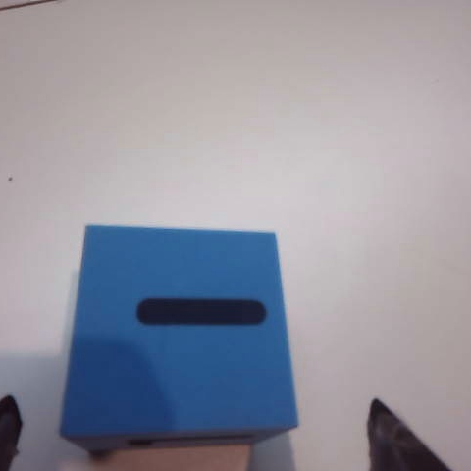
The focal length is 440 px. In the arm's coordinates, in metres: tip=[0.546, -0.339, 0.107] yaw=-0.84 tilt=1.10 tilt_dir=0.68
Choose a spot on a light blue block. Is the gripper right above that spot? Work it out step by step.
Light blue block: at (178, 333)
Where the gripper would land: (191, 416)
Gap right in the picture ~ -0.004 m
Gap up in the picture ~ 0.017 m
Picture right, in the arm's axes = (cos(yaw), sin(yaw)) = (cos(-0.84), sin(-0.84)) = (0.667, -0.745)
Picture up, in the arm's axes = (-sin(yaw), cos(yaw)) = (0.745, 0.667)
Move = gap right * picture right + gap up * picture up = -0.004 * (0.667, -0.745) + 0.017 * (0.745, 0.667) = (0.010, 0.014) m
New position = tip + move = (0.546, -0.339) + (0.010, 0.014) = (0.556, -0.325) m
Distance to move = sqrt(0.010**2 + 0.014**2) = 0.017 m
Lined up (within 0.02 m)? 0.017 < 0.02, so yes
